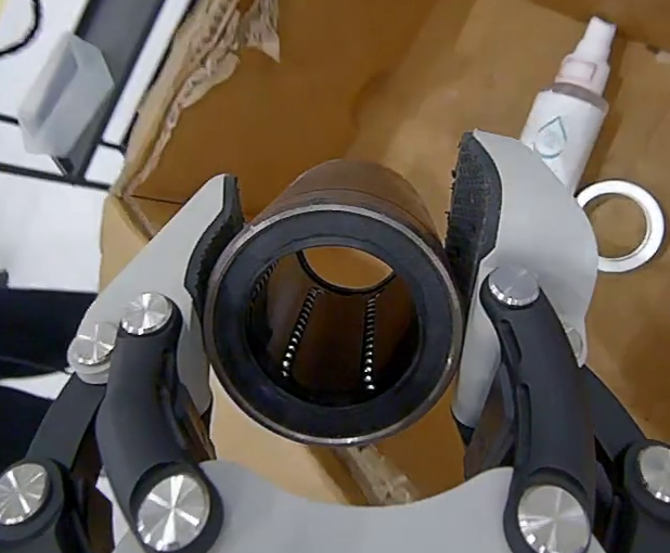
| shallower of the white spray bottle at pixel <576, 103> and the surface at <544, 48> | the white spray bottle at pixel <576, 103> |
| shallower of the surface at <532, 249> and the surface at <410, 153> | the surface at <532, 249> |
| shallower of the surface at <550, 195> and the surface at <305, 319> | the surface at <550, 195> |
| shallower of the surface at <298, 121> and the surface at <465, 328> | the surface at <465, 328> |
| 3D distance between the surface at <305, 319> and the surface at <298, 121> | 23 cm |
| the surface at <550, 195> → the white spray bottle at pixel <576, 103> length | 19 cm |
